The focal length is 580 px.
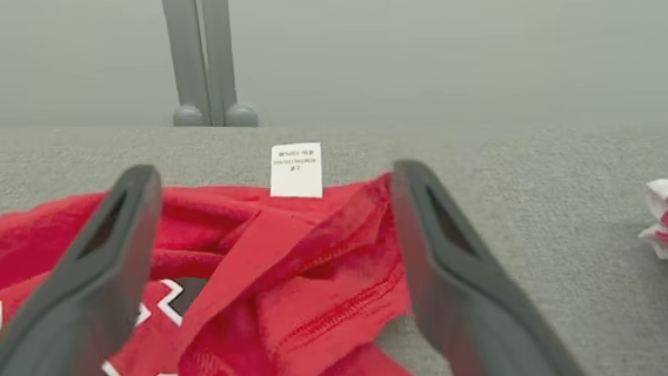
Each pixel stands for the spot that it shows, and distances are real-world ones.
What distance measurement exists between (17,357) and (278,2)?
24.38 inches

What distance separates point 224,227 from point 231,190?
3.1 centimetres

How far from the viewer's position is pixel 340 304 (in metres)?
0.21

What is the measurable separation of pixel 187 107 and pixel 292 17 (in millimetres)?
182

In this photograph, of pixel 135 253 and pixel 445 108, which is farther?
pixel 445 108

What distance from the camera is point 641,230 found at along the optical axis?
12.57 inches

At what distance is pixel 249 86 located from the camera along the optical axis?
701mm

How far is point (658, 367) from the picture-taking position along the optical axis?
0.816 feet

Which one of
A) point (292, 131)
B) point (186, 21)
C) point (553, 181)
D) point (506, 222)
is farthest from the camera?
point (186, 21)

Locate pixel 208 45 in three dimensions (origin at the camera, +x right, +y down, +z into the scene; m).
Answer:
(-0.150, -0.171, 0.671)

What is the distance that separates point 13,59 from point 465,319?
75.5cm

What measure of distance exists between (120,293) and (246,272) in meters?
0.12

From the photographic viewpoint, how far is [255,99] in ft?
2.33

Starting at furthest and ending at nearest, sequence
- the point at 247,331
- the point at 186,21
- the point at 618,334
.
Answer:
the point at 186,21 → the point at 618,334 → the point at 247,331

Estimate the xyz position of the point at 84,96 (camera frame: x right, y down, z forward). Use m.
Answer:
(-0.324, -0.117, 0.711)

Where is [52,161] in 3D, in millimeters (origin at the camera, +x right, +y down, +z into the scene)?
(-189, -17, 368)

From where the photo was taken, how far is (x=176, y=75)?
2.276 feet

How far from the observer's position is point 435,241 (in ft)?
0.30

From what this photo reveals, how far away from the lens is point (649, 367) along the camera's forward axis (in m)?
0.25

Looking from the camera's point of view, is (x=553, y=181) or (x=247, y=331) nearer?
(x=247, y=331)

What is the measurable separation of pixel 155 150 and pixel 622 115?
1.843ft

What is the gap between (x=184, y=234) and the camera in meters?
0.26

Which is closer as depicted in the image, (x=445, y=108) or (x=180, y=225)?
(x=180, y=225)
